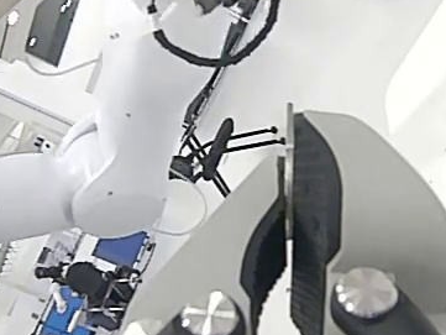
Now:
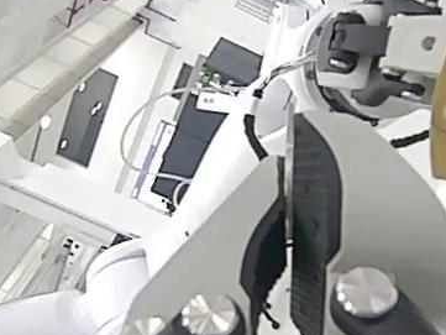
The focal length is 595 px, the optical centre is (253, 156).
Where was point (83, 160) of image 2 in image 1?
[52, 58]
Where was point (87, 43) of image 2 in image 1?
out of view
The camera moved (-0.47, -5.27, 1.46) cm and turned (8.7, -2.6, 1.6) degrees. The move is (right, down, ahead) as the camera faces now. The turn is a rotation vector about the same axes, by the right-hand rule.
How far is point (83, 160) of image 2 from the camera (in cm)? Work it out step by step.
Same point in image 1: (52, 58)
Lens distortion: small
With the camera's turn undone = (52, 58) rotated by (-8.7, 2.6, -1.6) degrees = (83, 155)
Parallax in y = 155 - 160 = -5 px, too small to triangulate
Depth ≈ 576.4 cm
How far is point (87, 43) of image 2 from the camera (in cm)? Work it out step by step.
Same point in image 1: out of view, so can't triangulate
Depth ≈ 605.4 cm
